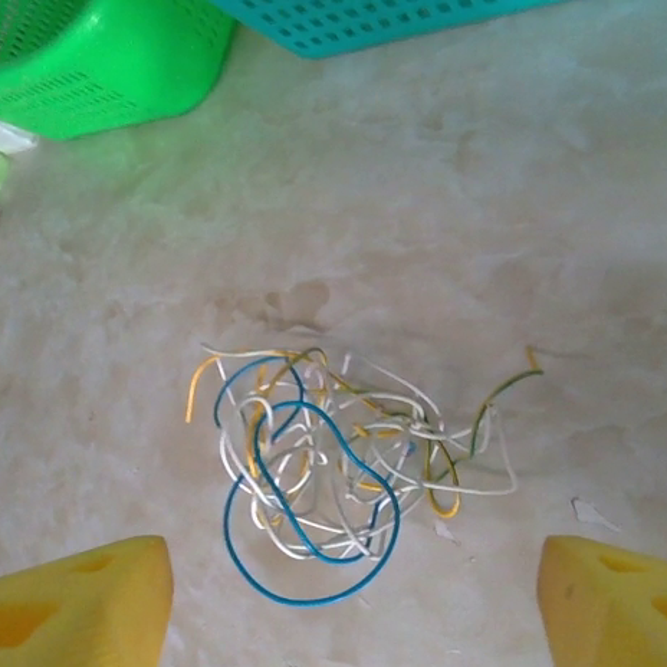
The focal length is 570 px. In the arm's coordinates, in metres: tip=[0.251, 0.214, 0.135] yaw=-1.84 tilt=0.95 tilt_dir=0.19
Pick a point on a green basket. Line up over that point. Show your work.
Green basket: at (56, 68)
Spot straight below the gripper: (544, 566)
Gap right in the image: about -0.196 m
Gap up in the image: about 0.245 m
Image right, in the arm's axes = (cos(yaw), sin(yaw)) = (cos(-1.84), sin(-1.84)) = (-0.266, -0.964)
Image up, in the arm's axes = (-sin(yaw), cos(yaw)) = (0.964, -0.266)
Move = gap right * image right + gap up * image up = -0.196 * (-0.266, -0.964) + 0.245 * (0.964, -0.266) = (0.288, 0.124) m
Target = tip + move = (0.251, 0.214) + (0.288, 0.124) = (0.539, 0.338) m
Distance to move = sqrt(0.288^2 + 0.124^2) = 0.314 m
Lined up before moving (within 0.02 m)? 0.314 >= 0.02, so no
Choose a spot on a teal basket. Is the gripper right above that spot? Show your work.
Teal basket: at (309, 28)
Spot straight below the gripper: (544, 566)
Gap right in the image: about -0.076 m
Gap up in the image: about 0.256 m
Image right, in the arm's axes = (cos(yaw), sin(yaw)) = (cos(-1.84), sin(-1.84)) = (-0.266, -0.964)
Image up, in the arm's axes = (-sin(yaw), cos(yaw)) = (0.964, -0.266)
Move = gap right * image right + gap up * image up = -0.076 * (-0.266, -0.964) + 0.256 * (0.964, -0.266) = (0.267, 0.005) m
Target = tip + move = (0.251, 0.214) + (0.267, 0.005) = (0.518, 0.219) m
Distance to move = sqrt(0.267^2 + 0.005^2) = 0.267 m
Lined up (within 0.02 m)? 0.267 >= 0.02, so no
